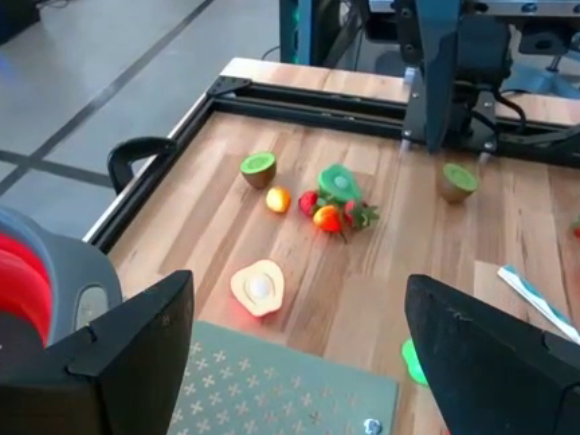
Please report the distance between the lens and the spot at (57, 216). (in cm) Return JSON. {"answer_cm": 179.6}
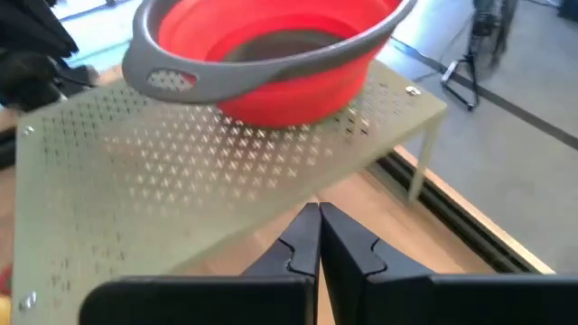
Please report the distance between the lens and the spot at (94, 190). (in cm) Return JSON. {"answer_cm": 21.5}
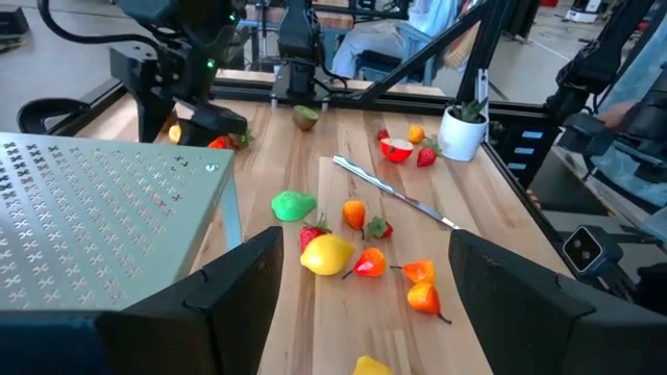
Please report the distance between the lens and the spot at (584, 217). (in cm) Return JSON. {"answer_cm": 191.6}
